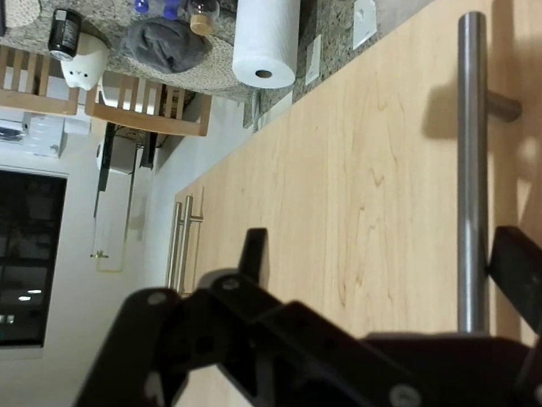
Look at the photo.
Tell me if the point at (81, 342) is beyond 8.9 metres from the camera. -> no
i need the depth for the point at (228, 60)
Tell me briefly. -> Maybe 1.32 metres.
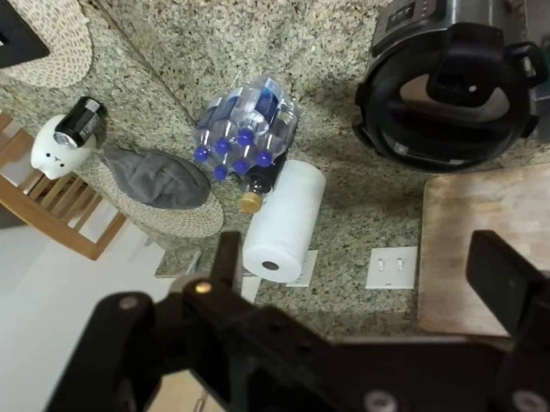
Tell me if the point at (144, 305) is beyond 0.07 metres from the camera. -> yes
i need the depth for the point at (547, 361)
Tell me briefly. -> Maybe 0.08 metres.
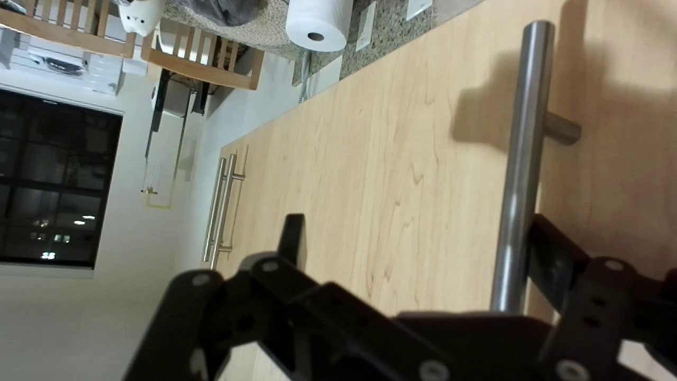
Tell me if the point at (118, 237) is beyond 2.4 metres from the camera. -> yes
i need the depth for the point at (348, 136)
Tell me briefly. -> Maybe 0.35 metres.
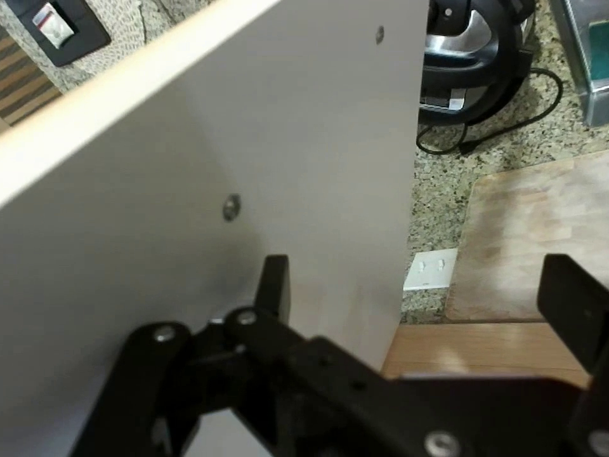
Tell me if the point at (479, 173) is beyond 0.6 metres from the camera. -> yes
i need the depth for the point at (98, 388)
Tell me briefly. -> Maybe 0.11 metres.
